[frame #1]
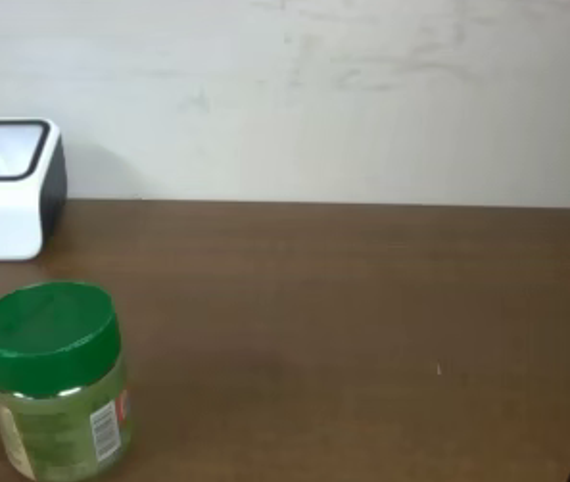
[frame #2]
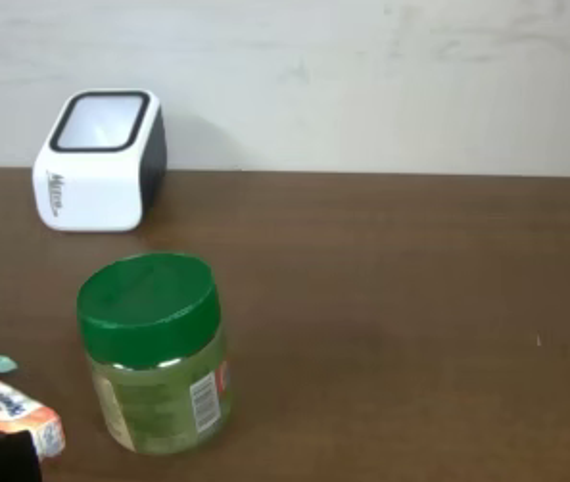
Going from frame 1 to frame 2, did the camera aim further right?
No
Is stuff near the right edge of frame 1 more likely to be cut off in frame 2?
Yes
